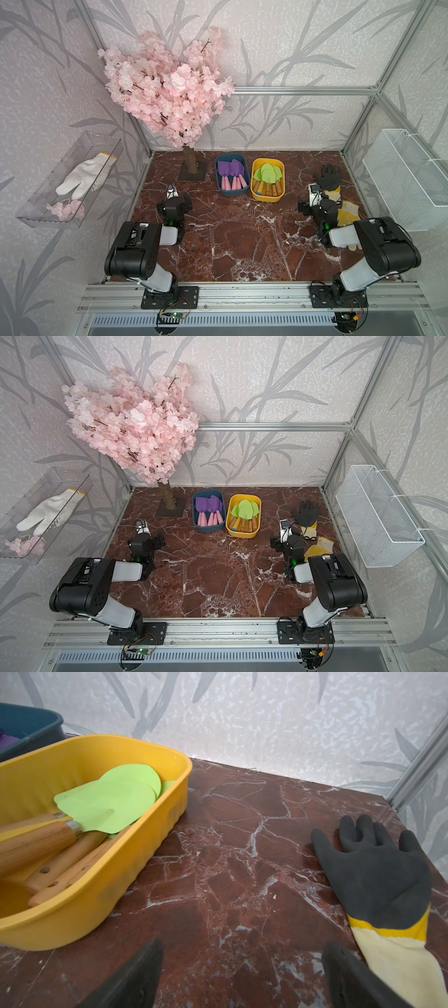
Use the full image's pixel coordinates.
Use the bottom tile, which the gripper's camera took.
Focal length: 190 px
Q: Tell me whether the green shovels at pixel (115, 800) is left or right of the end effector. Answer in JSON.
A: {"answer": "left"}
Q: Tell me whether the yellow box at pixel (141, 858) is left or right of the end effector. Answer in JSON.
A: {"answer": "left"}
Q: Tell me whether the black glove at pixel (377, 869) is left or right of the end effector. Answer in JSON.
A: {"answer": "right"}
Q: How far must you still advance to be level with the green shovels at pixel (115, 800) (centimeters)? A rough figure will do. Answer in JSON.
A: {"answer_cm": 17}
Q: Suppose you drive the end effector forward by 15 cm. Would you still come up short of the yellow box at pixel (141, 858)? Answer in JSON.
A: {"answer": false}
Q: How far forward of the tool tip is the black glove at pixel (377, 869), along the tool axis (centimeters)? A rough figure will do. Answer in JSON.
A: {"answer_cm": 12}
